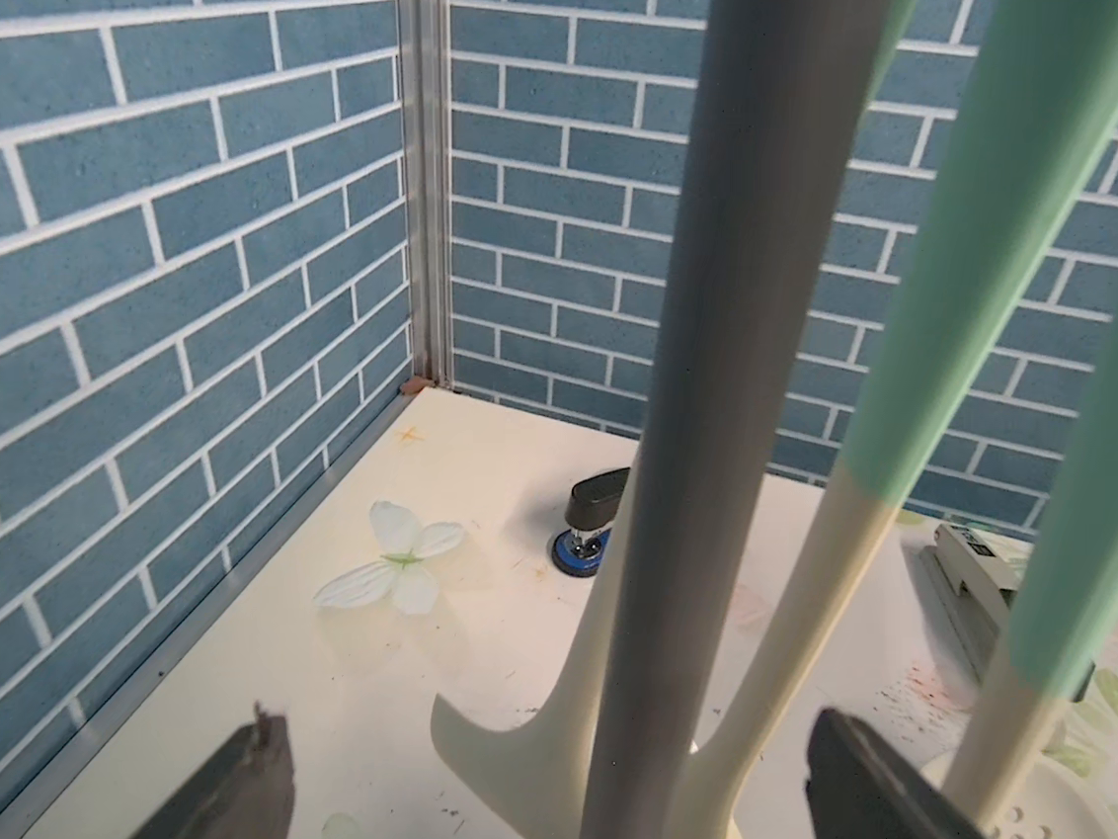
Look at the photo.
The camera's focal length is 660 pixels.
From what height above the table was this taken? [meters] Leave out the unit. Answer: 0.373
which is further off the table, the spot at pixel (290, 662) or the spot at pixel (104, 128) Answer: spot at pixel (104, 128)
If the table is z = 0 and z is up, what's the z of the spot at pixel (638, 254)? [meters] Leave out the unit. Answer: 0.148
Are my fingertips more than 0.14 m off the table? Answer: yes
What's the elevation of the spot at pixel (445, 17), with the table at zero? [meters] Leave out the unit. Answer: 0.321
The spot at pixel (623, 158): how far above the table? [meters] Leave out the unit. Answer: 0.228
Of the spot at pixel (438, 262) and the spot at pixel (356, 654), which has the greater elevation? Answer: spot at pixel (438, 262)
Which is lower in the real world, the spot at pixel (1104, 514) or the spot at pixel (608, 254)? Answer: spot at pixel (608, 254)
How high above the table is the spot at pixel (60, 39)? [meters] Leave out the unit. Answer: 0.328
